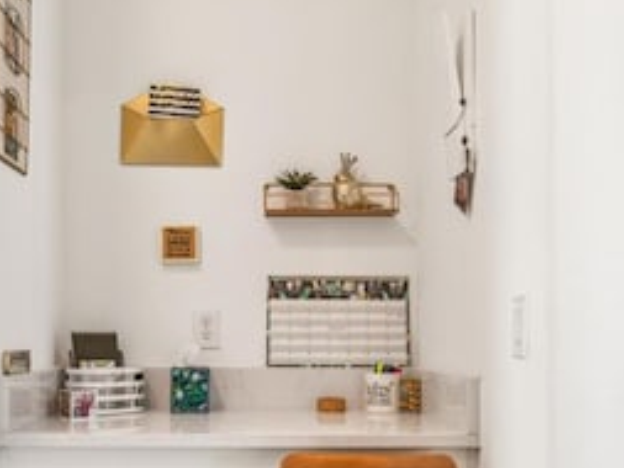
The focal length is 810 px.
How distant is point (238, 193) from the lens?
2.61m

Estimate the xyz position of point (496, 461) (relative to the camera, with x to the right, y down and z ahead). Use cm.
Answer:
(41, 51, 176)

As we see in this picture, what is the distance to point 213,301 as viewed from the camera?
2.56 metres

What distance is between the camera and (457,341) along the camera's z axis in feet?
6.95

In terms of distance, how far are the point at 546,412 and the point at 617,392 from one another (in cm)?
13

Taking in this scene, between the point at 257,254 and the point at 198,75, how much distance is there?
602 millimetres

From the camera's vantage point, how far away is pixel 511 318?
1.70 m

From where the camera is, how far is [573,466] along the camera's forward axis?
1.42 metres

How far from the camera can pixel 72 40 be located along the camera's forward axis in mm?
2609

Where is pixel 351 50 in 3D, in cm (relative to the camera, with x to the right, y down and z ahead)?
(12, -58, 271)

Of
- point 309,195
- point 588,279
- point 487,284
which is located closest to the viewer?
point 588,279

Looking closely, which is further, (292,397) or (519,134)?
(292,397)

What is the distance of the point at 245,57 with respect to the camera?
268 centimetres

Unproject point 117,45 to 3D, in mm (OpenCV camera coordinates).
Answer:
(-618, -584, 2624)

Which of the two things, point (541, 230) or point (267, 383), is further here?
point (267, 383)

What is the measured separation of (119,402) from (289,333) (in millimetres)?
624

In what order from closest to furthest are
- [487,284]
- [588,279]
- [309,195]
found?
[588,279] → [487,284] → [309,195]

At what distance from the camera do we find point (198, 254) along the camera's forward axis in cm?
256

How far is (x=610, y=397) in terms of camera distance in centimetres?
144

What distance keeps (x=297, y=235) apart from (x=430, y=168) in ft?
1.51

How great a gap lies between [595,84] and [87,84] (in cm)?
163

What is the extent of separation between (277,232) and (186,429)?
828mm
